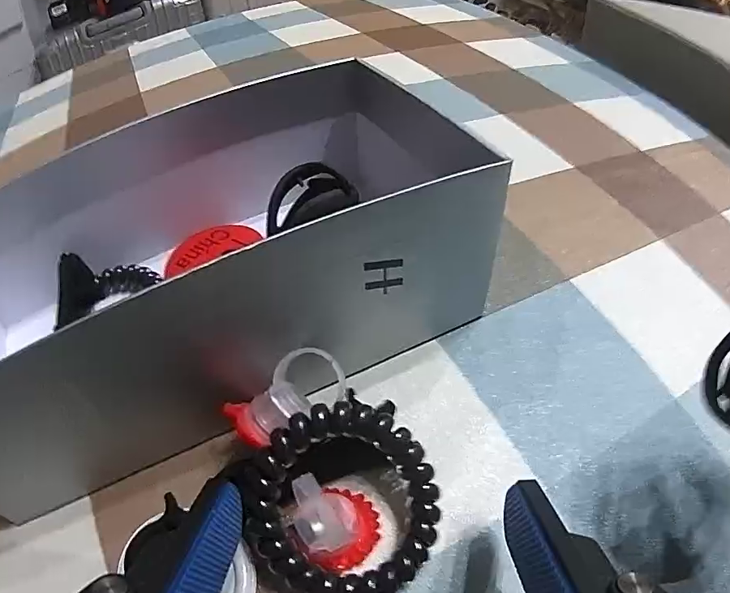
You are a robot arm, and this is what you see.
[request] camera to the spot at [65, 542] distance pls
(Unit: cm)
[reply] It's 12.2 cm away.
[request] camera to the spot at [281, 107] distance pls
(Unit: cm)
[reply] It's 18.7 cm away.
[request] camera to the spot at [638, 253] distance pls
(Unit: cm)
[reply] It's 20.0 cm away.
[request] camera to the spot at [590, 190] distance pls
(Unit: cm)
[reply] It's 23.1 cm away.
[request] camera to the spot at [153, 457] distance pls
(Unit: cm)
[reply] It's 13.8 cm away.
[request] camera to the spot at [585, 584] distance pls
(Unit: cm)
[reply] It's 6.9 cm away.
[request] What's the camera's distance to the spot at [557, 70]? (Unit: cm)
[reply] It's 34.4 cm away.
